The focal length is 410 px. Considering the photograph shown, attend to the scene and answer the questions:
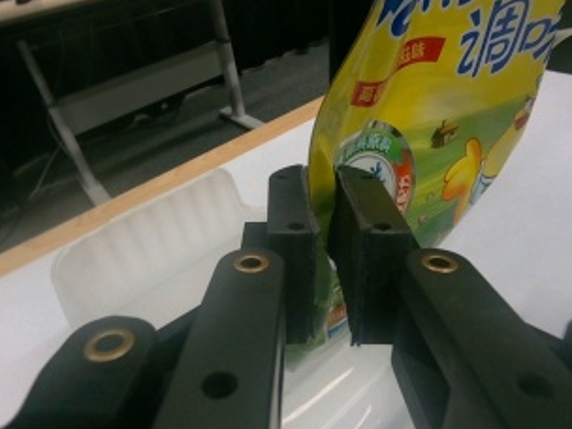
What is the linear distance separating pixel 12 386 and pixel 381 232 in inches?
12.19

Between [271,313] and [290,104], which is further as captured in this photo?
[290,104]

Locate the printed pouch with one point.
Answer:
(448, 91)

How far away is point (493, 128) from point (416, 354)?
0.311 feet

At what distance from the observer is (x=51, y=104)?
145.4 centimetres

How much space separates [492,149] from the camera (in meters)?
0.145

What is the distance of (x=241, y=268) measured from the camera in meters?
0.075

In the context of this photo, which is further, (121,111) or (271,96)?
(271,96)

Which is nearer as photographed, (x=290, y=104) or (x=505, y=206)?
(x=505, y=206)

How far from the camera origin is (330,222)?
0.359 ft

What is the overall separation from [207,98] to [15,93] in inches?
37.81

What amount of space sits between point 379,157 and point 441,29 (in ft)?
0.120

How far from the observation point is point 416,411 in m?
0.072

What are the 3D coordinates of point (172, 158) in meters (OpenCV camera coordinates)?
(-0.511, -0.250, 1.846)

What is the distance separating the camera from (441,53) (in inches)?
4.07

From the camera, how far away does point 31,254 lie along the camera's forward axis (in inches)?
16.32

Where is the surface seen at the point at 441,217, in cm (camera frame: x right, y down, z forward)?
(6.1, 0.1, 15.8)

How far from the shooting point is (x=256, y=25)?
236.0 cm
